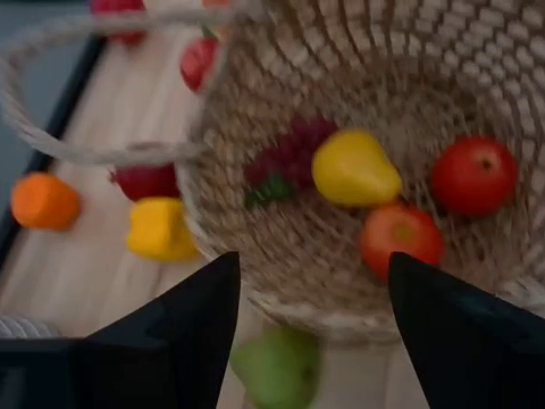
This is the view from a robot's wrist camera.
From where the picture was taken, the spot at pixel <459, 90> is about 417mm away.
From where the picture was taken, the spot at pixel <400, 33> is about 409mm away.
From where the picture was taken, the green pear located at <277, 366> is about 336mm away.
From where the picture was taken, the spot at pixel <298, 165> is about 390mm away.
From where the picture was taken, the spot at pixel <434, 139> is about 405mm away.
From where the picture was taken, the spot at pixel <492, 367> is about 61mm away.
